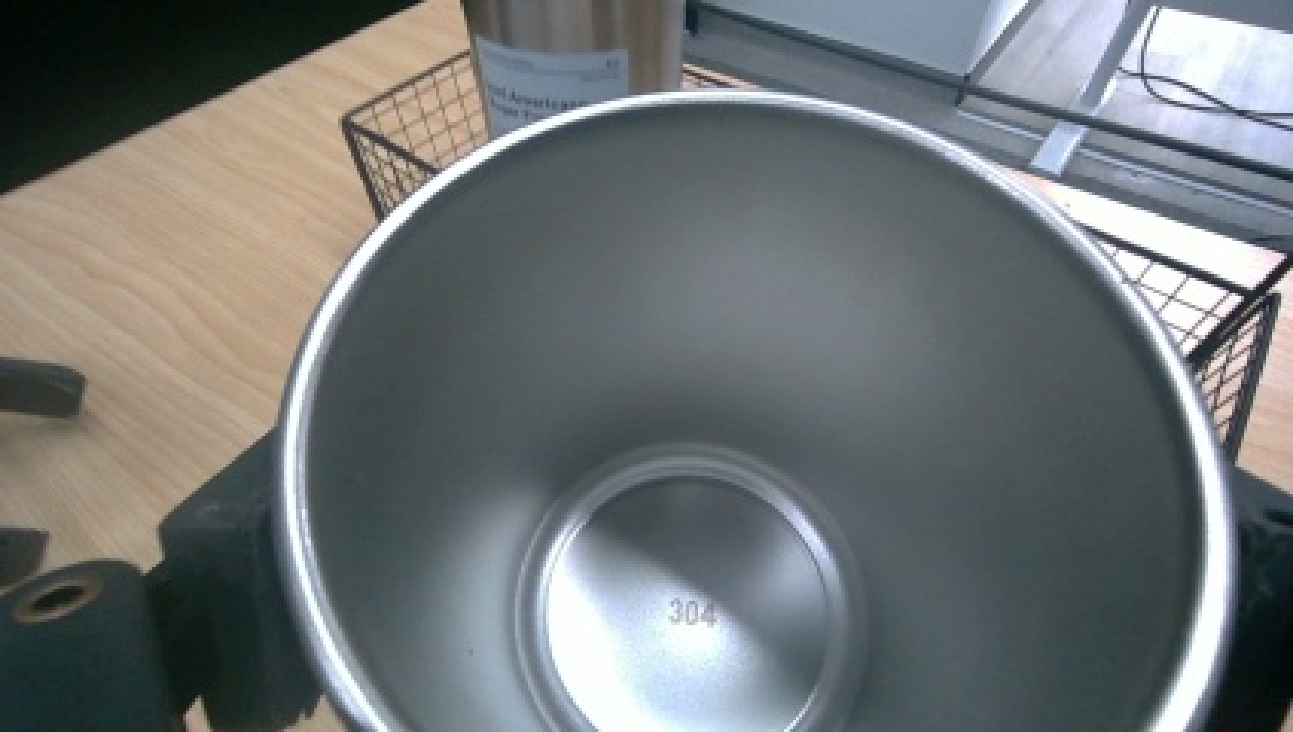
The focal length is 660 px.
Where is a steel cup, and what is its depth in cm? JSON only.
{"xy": [745, 443], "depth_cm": 12.6}
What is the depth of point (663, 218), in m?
0.095
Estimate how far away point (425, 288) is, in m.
0.081
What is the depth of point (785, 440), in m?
0.121
